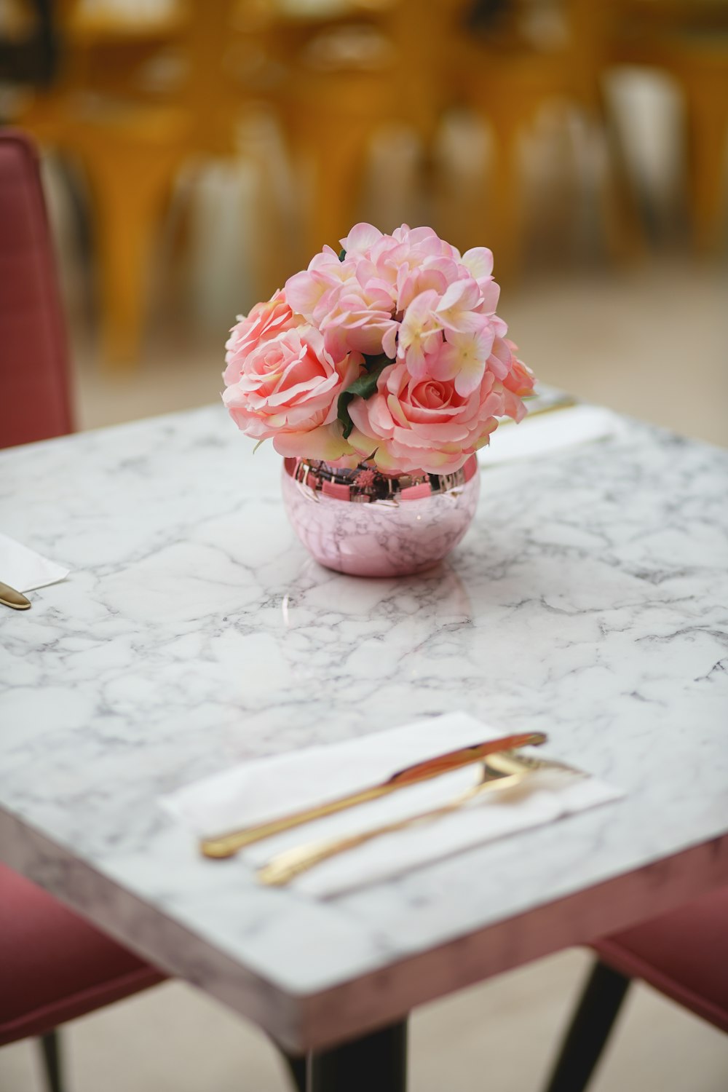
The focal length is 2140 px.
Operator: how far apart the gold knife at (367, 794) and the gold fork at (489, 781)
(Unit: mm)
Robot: About 69mm, straight-line.
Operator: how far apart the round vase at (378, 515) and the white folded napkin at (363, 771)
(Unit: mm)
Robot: About 248mm, straight-line.
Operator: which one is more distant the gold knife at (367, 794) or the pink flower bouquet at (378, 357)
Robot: The pink flower bouquet is the more distant one.
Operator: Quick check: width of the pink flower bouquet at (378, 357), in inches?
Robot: About 7.0in, judging by the image.
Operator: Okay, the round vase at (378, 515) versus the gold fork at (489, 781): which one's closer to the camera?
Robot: The closer one is the gold fork.
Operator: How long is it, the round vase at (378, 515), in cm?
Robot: I make the round vase at (378, 515) about 12.0cm.
